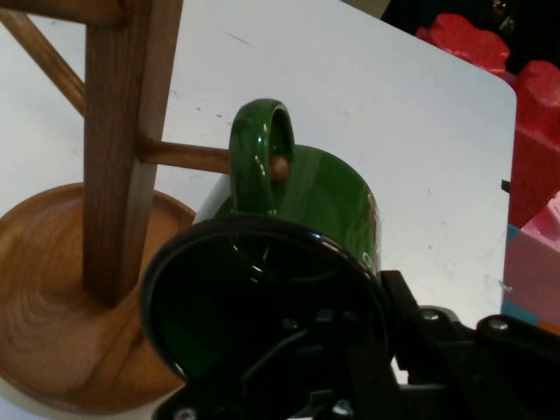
Q: the depth at pixel (21, 233)?
A: Approximately 12.7 inches.
Q: From where this photo was taken, how far away is the low peg near (184, 156)?
A: I'd estimate 8.2 inches.
Q: Is pixel (432, 193) in front of pixel (83, 369), as seen from the camera?
A: No
Q: Quick sanity check: pixel (454, 143) more than 10 inches out from the camera?
A: Yes
